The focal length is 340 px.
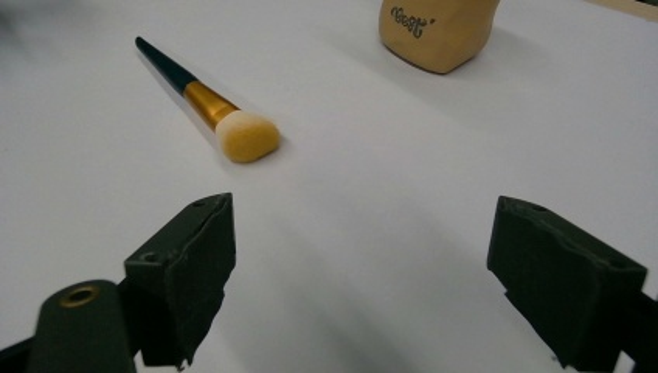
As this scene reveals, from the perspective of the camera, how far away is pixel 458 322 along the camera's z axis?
144mm

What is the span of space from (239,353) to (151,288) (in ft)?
0.294

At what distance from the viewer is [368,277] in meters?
0.157

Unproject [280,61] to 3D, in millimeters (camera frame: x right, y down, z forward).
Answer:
(-38, -97, 263)

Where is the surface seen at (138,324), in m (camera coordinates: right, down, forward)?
(-0.037, 0.027, 0.066)

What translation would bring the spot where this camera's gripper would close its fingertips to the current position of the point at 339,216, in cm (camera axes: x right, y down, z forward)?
(-0.3, 0.9, 6.5)

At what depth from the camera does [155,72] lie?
10.18 inches

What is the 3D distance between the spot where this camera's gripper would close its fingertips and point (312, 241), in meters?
0.062

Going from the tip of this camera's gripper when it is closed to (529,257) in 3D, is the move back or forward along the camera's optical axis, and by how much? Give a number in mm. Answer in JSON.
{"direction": "back", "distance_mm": 31}

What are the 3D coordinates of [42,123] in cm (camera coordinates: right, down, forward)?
(-19.4, -4.3, 22.8)

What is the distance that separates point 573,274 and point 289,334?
109mm

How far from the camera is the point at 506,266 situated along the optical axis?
0.090 meters

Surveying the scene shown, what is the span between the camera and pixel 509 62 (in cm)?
26.1

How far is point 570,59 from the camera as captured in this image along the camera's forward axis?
0.264 m

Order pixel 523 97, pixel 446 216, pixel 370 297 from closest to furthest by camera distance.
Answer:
pixel 370 297
pixel 446 216
pixel 523 97

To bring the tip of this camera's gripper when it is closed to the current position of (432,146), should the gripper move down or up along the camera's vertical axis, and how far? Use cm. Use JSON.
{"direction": "up", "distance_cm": 3.1}

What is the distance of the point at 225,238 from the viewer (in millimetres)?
90

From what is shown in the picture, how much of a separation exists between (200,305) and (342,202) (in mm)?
114

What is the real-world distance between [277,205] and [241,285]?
1.79 inches

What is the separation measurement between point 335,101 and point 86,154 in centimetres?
16.3

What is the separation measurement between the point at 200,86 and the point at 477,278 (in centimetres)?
19.9

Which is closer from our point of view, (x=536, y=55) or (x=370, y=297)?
(x=370, y=297)

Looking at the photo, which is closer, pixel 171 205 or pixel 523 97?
pixel 171 205

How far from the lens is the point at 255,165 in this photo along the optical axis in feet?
0.654

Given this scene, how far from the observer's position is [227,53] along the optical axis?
27.1 cm

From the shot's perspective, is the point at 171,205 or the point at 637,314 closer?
the point at 637,314

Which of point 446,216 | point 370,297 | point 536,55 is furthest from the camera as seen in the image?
point 536,55
